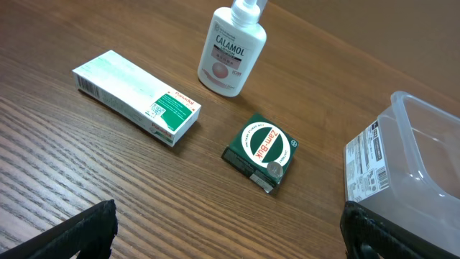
In the end effector's own frame, reaching the Calamol bottle seen at (x=237, y=35) takes a move of 0 inches right, 2 inches up and 7 inches forward.
Centering the claw on the white-and-green carton seen at (x=111, y=78) means moving it 5 inches left and 1 inch up.
The Euclidean distance from the gripper fingertips to the green Zam-Buk box seen at (x=259, y=152) is 6 inches.
